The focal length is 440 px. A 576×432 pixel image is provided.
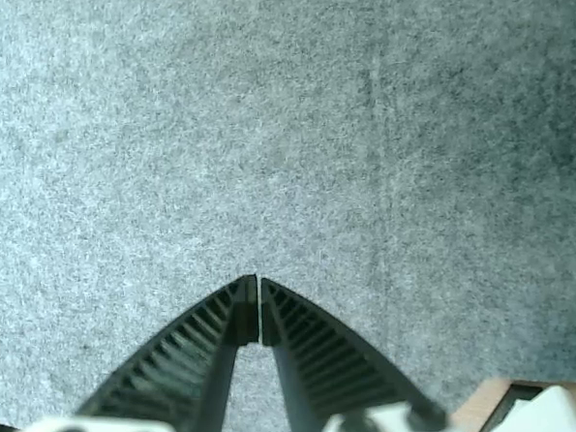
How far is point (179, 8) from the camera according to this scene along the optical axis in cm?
27.8

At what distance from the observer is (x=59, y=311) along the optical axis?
1.095 feet

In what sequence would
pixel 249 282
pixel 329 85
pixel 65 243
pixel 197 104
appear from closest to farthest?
pixel 249 282 → pixel 329 85 → pixel 197 104 → pixel 65 243

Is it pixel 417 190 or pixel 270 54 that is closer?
pixel 417 190

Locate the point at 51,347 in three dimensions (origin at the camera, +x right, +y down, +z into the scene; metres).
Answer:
(-0.183, 0.102, 0.339)

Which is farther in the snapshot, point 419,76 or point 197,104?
point 197,104

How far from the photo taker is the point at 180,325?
0.108m

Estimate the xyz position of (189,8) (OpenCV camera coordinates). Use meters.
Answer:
(-0.062, -0.131, 0.275)

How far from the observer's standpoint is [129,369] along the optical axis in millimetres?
91

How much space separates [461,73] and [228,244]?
6.35 inches

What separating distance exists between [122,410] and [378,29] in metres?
0.217

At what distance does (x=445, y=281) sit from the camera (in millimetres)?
225

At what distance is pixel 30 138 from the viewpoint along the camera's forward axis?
1.104ft

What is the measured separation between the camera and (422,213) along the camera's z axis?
229 millimetres

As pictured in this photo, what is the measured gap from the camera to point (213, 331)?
0.106 meters

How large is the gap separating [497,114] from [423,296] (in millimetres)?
97

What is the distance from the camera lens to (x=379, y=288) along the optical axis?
0.239m

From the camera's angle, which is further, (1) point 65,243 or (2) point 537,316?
(1) point 65,243

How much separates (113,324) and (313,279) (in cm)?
15.7

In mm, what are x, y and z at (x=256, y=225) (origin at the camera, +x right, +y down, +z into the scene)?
(-20, 6, 266)

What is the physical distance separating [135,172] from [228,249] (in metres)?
0.088

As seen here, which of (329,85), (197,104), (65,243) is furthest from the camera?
(65,243)
